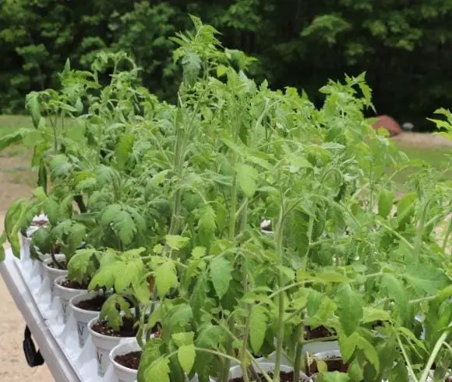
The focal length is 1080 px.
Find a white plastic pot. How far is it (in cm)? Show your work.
Pixel: (104, 347)
Edges: (97, 318), (103, 376)
Size in the image = sqrt((103 - 97)**2 + (376 - 318)**2) = 58 px
Real size ~ 9.1 cm
Distance = focal length * real size / size in the image = 1080 * 9.1 / 58 = 169.4 cm
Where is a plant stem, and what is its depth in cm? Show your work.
Pixel: (420, 232)
Edges: (415, 261), (427, 200)
Size in the image = sqrt((427 - 415)**2 + (261 - 200)**2) = 62 px
Real size ~ 8.4 cm
Distance = focal length * real size / size in the image = 1080 * 8.4 / 62 = 146.3 cm
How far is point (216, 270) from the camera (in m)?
1.32
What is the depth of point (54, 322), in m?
1.91
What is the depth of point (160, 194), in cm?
170.6
